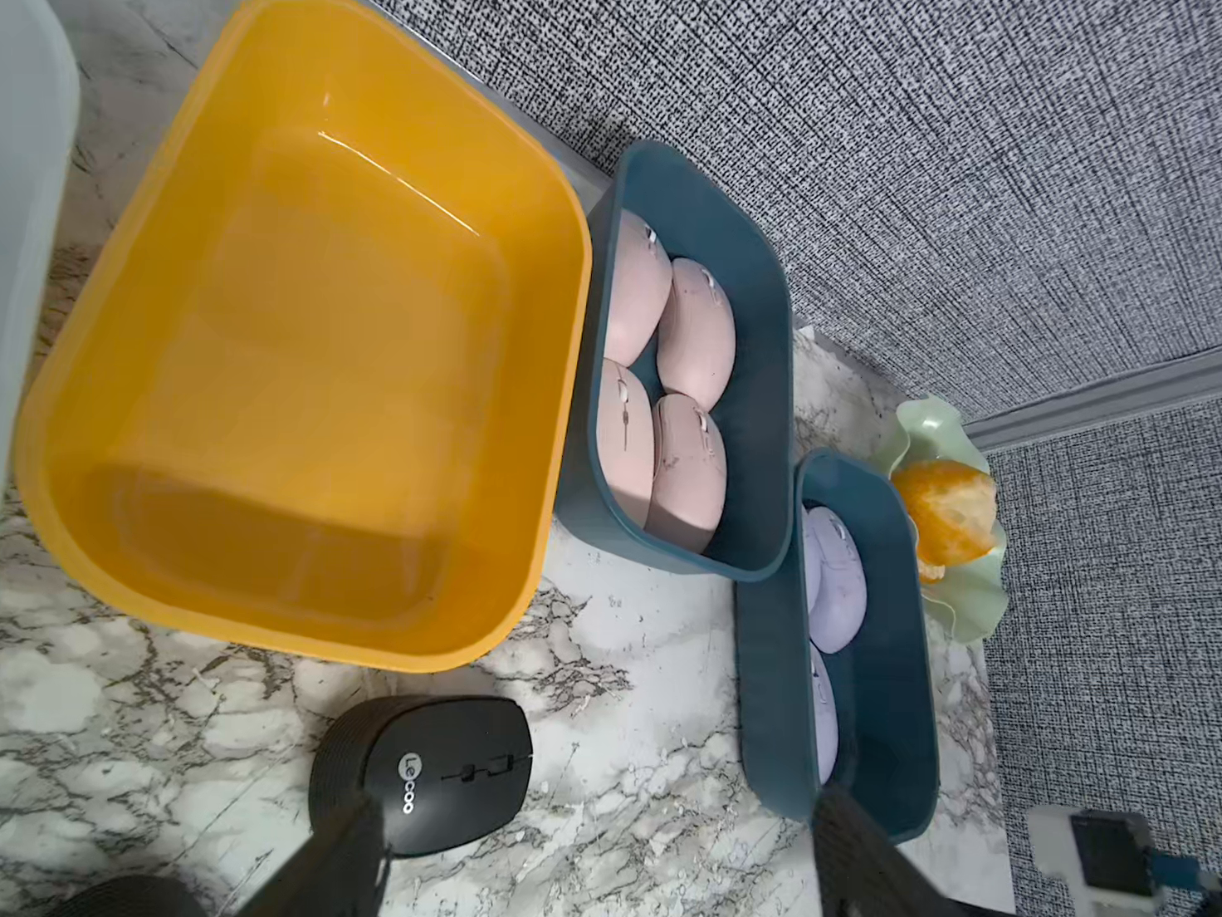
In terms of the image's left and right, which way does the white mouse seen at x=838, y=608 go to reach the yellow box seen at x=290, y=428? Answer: left
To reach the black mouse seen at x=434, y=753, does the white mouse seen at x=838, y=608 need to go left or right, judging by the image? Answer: left
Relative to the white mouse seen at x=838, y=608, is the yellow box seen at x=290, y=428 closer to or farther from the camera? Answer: closer
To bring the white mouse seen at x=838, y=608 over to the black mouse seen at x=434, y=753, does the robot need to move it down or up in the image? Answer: down
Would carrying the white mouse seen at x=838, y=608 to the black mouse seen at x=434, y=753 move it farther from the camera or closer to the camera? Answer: closer
